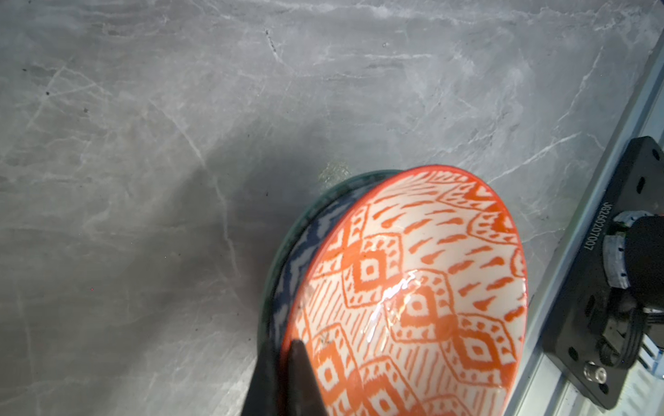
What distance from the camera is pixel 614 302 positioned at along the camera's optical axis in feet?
0.88

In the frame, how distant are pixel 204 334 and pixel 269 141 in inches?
3.96

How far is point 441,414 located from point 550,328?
0.518 feet

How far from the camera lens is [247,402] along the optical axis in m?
0.07

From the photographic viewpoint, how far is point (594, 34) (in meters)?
0.30

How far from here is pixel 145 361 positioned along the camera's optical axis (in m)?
0.14

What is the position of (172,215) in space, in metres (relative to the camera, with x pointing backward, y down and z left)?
(-0.148, 0.004, 0.081)

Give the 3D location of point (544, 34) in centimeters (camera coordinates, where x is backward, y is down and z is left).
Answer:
(-27.4, -13.3, -17.0)

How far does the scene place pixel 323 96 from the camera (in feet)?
0.61

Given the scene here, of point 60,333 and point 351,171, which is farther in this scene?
point 351,171

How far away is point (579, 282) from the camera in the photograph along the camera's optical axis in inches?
10.37

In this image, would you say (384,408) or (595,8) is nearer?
(384,408)

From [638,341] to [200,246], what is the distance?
31.1 cm

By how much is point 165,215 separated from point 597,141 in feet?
1.11

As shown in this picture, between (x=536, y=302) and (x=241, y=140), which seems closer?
(x=241, y=140)

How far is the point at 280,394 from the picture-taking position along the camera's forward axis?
80 mm

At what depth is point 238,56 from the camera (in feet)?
0.54
